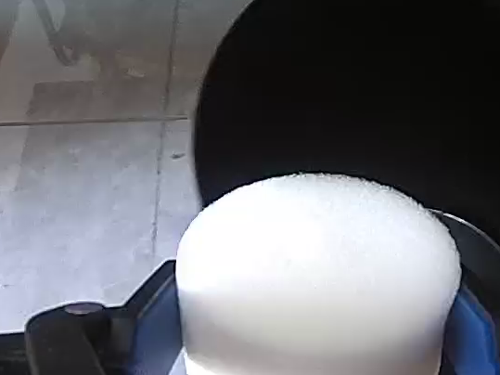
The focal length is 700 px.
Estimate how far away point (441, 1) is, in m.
0.352
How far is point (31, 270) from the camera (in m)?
0.515
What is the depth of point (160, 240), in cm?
53.1
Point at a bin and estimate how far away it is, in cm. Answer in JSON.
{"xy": [461, 128], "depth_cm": 42.3}
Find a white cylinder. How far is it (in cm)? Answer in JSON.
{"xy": [317, 304], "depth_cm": 11.6}
